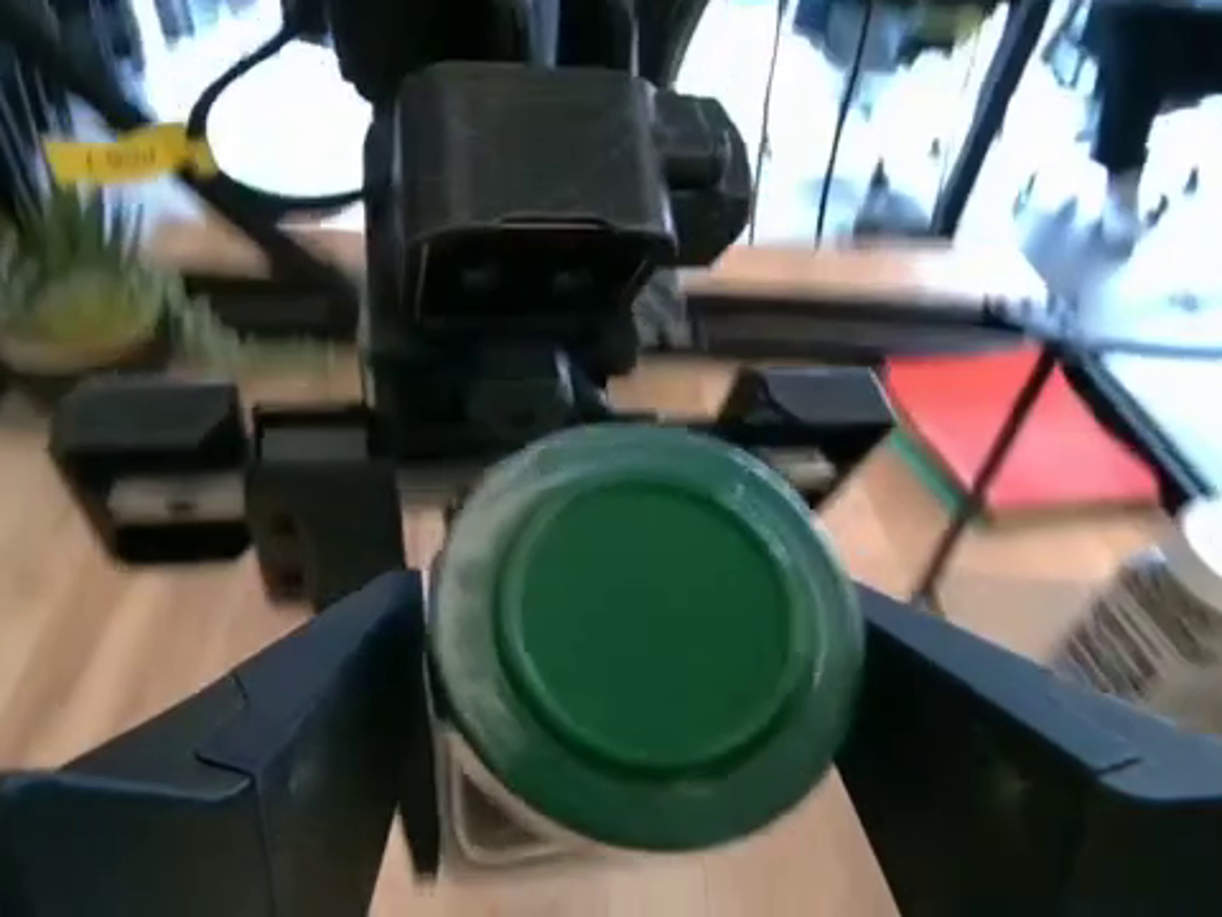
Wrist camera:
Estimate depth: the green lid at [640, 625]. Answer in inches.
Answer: 3.1
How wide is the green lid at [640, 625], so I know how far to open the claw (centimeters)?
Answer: 4.3
